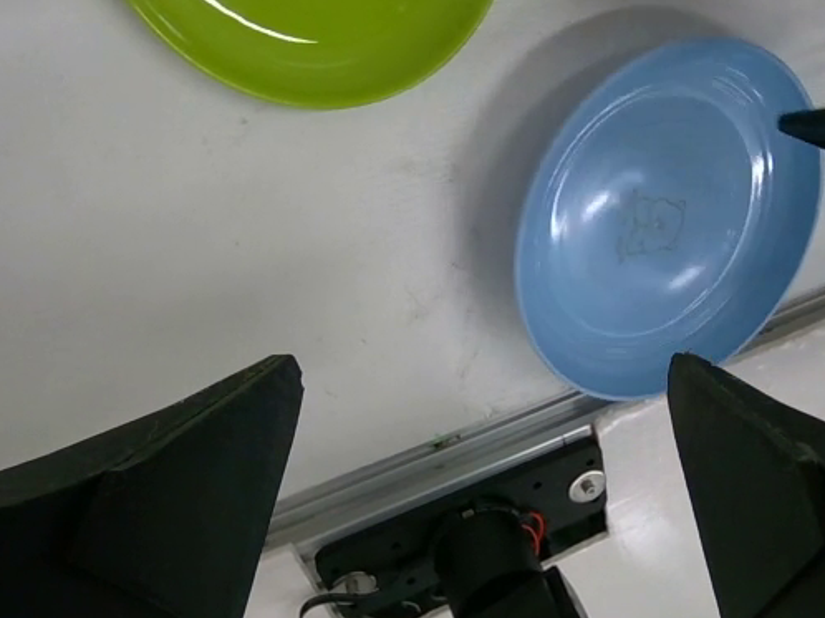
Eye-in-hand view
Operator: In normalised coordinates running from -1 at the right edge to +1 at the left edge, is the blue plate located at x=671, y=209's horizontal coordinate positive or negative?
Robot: Negative.
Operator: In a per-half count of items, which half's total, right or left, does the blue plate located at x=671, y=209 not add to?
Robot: Left.
